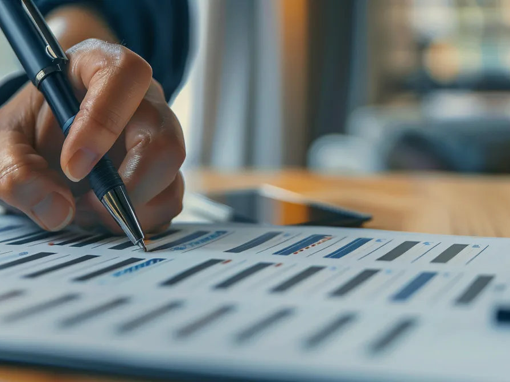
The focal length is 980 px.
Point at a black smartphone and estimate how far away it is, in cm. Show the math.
Pixel: (273, 208)
Endpoints: (192, 202), (369, 218)
Size in the image = sqrt((369 - 192)**2 + (218 - 202)**2) = 178 px
Physical size ~ 10.6 cm
Distance from the camera = focal length * physical size / size in the image = 980 * 10.6 / 178 = 58.4 cm
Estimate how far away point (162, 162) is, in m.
0.482
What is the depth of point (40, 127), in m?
0.523
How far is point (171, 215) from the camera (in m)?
0.500
